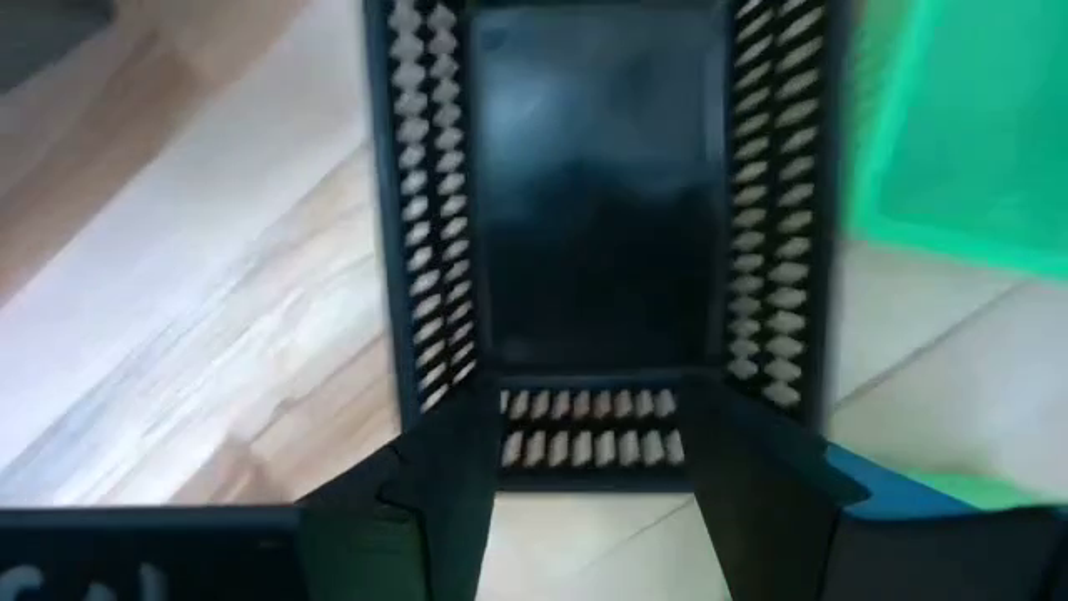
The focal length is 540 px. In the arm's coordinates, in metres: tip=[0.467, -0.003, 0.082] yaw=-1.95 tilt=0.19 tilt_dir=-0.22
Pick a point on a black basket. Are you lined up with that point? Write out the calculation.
Black basket: pixel (601, 251)
Spot straight below the gripper: (575, 323)
Offset right in the picture ≈ 0.008 m
Offset up in the picture ≈ 0.026 m
Picture right, in the arm's axes = (cos(yaw), sin(yaw)) = (cos(-1.95), sin(-1.95)) = (-0.370, -0.929)
Picture up, in the arm's axes = (-sin(yaw), cos(yaw)) = (0.929, -0.370)
Move = offset right × picture right + offset up × picture up = 0.008 × (-0.370, -0.929) + 0.026 × (0.929, -0.370) = (0.021, -0.017) m
Goal = tip + move = (0.467, -0.003) + (0.021, -0.017) = (0.488, -0.020) m
Distance to move = √(0.021² + (-0.017)²) = 0.027 m
Lined up (within 0.02 m)? 0.027 ≥ 0.02, so no
